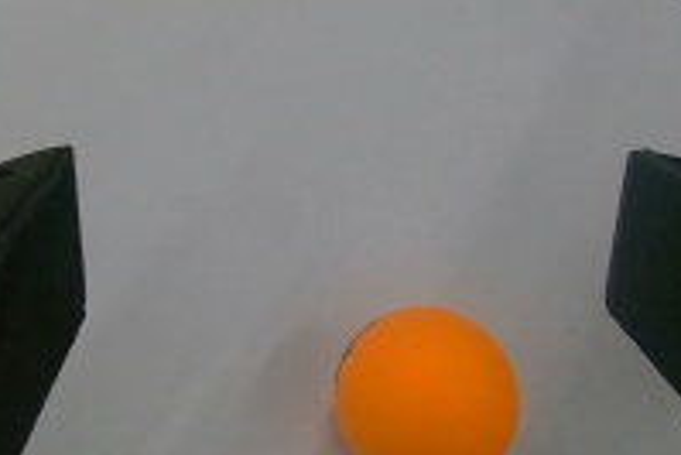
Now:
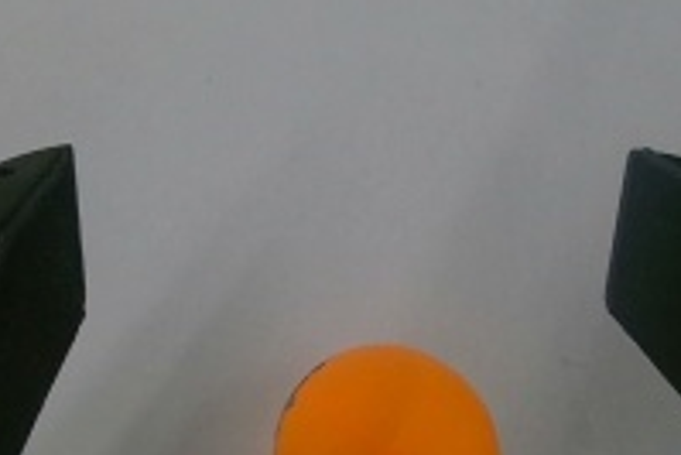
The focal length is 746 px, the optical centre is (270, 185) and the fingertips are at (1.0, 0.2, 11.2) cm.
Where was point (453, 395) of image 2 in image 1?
[480, 345]
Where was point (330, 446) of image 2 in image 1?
[382, 381]
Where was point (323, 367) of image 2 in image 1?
[374, 324]
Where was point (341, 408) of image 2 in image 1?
[391, 353]
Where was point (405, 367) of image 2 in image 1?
[442, 324]
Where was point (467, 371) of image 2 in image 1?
[492, 329]
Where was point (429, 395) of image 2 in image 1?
[461, 344]
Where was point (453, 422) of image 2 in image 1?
[480, 366]
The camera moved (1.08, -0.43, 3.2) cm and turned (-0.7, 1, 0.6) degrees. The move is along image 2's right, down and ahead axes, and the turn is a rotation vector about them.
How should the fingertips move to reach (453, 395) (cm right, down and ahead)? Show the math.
In image 1: (480, 345)
Lens distortion: small
Corrected for the turn = (480, 345) rotated by (0.7, -1, -0.6) degrees = (467, 333)
Disparity in y = 333 − 395 = -62 px
Pixels from centre = 333 − 185 = 148 px
Depth = (focal length × move down − pixels from centre × move ahead) ÷ disparity = (746 × (-0.43) − 148 × 3.2) ÷ (-62) = (-320.78 − 473.6) ÷ (-62) = -794.38 ÷ (-62) = 12.8 cm
Right of the camera = (x − centre x) × depth ÷ focal length = (453 − 270) × 12.8 ÷ 746 = 3.1 cm
Down from the camera = (y − centre y) × depth ÷ focal length = (395 − 185) × 12.8 ÷ 746 = 3.6 cm
Offset = (right, down, depth) − fingertips = (3.1, 3.6, 12.8) − (1.0, 0.2, 11.2) = (2.1, 3.4, 1.6) cm
Between the fingers? no
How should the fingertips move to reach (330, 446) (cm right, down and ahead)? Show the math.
In image 1: (382, 381)
Lens distortion: small
Corrected for the turn = (382, 381) rotated by (0.7, -1, -0.6) degrees = (370, 370)
Disparity in y = 370 − 446 = -76 px
Pixels from centre = 370 − 185 = 185 px
Depth = (focal length × move down − pixels from centre × move ahead) ÷ disparity = (746 × (-0.43) − 185 × 3.2) ÷ (-76) = (-320.78 − 592) ÷ (-76) = -912.78 ÷ (-76) = 12.0 cm
Right of the camera = (x − centre x) × depth ÷ focal length = (330 − 270) × 12.0 ÷ 746 = 1.0 cm
Down from the camera = (y − centre y) × depth ÷ focal length = (446 − 185) × 12.0 ÷ 746 = 4.2 cm
Offset = (right, down, depth) − fingertips = (1.0, 4.2, 12.0) − (1.0, 0.2, 11.2) = (0.0, 4.0, 0.8) cm
Between the fingers? no
